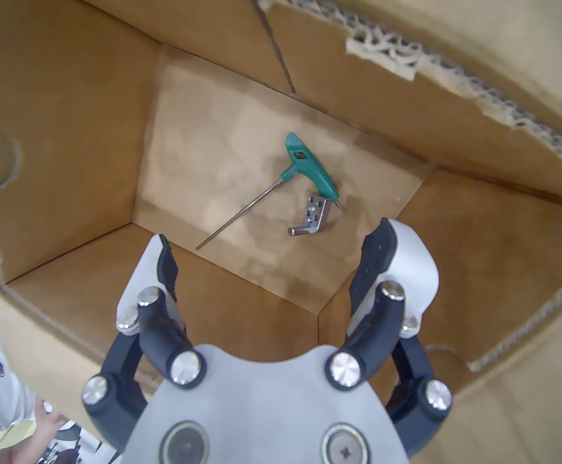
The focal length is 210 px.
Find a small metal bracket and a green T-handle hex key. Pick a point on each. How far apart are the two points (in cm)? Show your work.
Small metal bracket: pixel (314, 215), depth ≈ 21.2 cm
Green T-handle hex key: pixel (309, 169), depth ≈ 19.8 cm
Difference across the image ≈ 4.4 cm
Depth difference = 21.2 - 19.8 = 1.4 cm
Total distance = √(difference across the image² + depth difference²) = √(4.4² + 1.4²) = 4.6 cm
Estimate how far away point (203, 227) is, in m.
0.262
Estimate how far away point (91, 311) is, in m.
0.166
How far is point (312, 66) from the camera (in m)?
0.094
